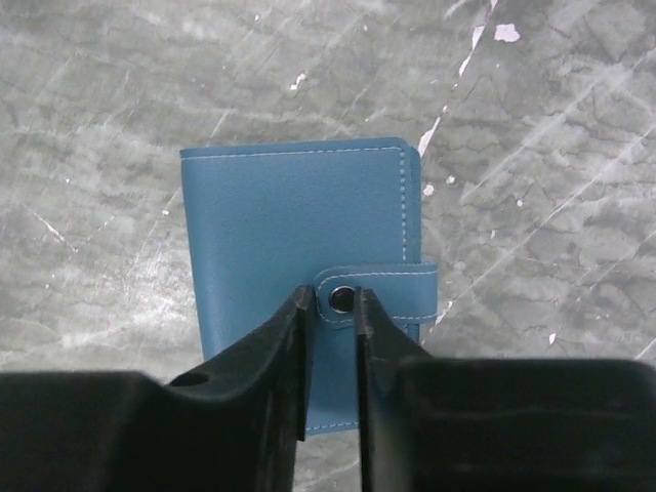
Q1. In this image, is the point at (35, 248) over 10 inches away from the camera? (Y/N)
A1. N

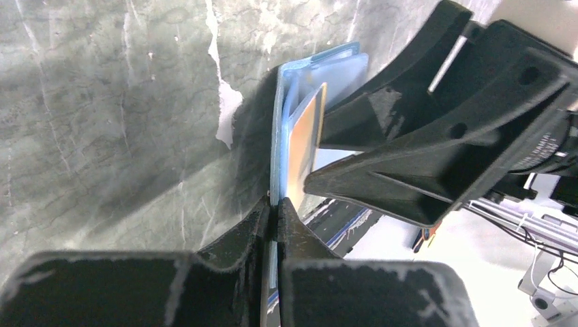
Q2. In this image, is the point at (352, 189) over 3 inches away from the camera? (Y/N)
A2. Y

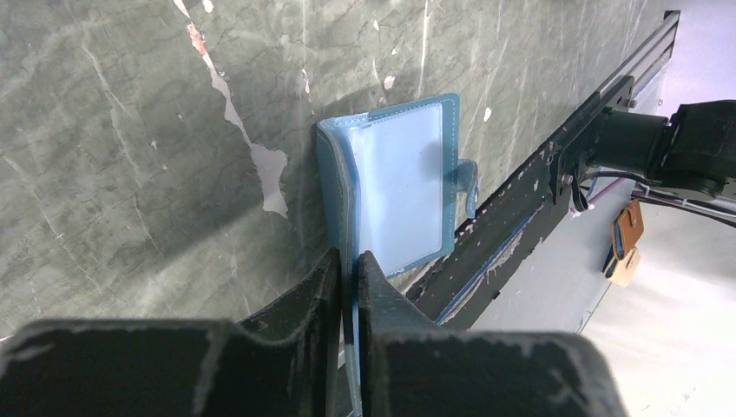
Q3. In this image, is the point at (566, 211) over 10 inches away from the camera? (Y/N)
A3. Y

